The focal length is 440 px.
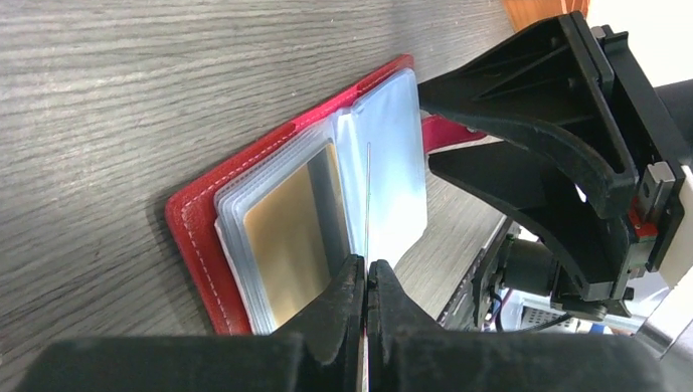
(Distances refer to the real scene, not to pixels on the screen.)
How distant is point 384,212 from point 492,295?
1.057 feet

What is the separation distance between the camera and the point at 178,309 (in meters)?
0.126

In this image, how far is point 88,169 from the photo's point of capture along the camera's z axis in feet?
0.325

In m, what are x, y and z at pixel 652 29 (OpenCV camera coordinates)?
(0.439, -0.239, 0.602)

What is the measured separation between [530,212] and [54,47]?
0.690 ft

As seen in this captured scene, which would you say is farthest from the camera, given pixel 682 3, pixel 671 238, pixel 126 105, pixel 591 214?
pixel 682 3

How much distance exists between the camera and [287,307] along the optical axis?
15.2 cm

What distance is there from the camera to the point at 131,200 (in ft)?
0.358

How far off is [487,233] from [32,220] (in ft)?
1.445

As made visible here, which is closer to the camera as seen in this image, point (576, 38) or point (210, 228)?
point (210, 228)

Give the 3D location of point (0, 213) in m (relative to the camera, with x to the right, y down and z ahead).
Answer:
(-0.066, 0.003, 0.086)

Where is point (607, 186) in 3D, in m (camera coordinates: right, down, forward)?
(0.089, -0.003, 0.143)

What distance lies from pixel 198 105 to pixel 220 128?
1.0 centimetres

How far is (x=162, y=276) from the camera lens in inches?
4.72

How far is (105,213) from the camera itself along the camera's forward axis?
0.341 feet

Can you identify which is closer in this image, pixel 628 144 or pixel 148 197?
pixel 148 197

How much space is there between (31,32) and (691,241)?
198mm

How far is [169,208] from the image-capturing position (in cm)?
11.5

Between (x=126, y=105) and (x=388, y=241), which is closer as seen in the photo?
(x=126, y=105)

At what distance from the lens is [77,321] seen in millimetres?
102

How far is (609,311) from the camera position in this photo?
0.430 meters

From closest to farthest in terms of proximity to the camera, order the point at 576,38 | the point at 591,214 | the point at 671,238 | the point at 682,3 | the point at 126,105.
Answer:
the point at 126,105
the point at 671,238
the point at 576,38
the point at 591,214
the point at 682,3

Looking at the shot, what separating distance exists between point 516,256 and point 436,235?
0.747 ft
